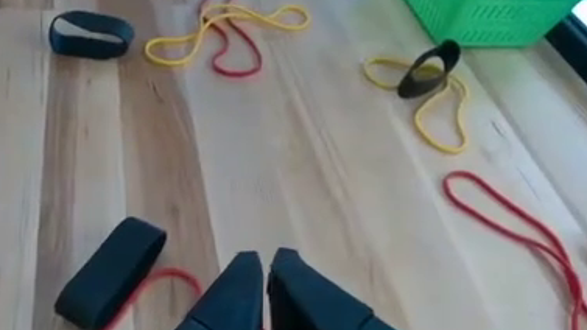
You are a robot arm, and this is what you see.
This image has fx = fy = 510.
Which is further off, point 61,203 or point 100,16?
A: point 61,203
B: point 100,16
B
For this image, determine the depth of point 94,248.
A: 0.116 m
B: 0.238 m
C: 0.057 m
D: 0.028 m
B
Please report the distance between the lens and point 276,35.
A: 0.389 m
B: 0.593 m
A
how far is it point 276,35 to point 220,263
A: 0.131 m
B: 0.205 m
B
Which lies at a shorter distance from the camera: point 436,56 or point 220,263?
A: point 436,56
B: point 220,263
B
I want to know how far point 407,86 is from the camera.
A: 0.224 m
B: 0.083 m
C: 0.136 m
D: 0.368 m
D
